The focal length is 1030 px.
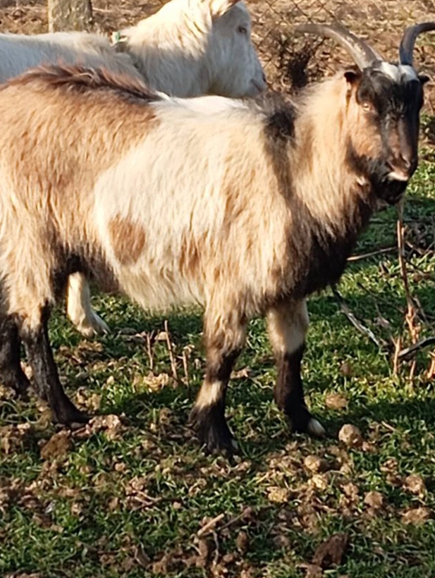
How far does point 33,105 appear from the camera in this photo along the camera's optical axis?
4268 millimetres

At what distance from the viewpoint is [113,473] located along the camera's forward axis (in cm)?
419

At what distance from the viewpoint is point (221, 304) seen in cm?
417

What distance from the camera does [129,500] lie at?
403cm

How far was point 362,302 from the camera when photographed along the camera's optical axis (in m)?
5.67

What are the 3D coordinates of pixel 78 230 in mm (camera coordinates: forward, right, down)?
(4297, -581, -246)

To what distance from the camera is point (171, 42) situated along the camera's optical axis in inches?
221

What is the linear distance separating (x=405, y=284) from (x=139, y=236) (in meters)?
1.25

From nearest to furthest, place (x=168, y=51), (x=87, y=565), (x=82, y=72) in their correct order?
(x=87, y=565) < (x=82, y=72) < (x=168, y=51)

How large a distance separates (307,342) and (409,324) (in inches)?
23.3

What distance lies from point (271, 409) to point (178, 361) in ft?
1.99

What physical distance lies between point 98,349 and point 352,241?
1.67m

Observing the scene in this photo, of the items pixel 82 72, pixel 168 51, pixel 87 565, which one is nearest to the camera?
pixel 87 565

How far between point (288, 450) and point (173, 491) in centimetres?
56

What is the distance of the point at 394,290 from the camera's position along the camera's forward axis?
580cm

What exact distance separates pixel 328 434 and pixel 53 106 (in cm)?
182

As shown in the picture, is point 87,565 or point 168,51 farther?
point 168,51

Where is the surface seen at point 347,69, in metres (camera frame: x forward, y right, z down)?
(3.79, 0.48, -0.80)

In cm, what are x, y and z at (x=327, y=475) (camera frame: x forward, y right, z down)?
(417, 44, 75)

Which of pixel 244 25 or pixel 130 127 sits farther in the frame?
pixel 244 25

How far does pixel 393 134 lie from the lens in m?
3.65

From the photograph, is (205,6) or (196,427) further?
(205,6)

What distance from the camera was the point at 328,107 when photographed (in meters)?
3.93
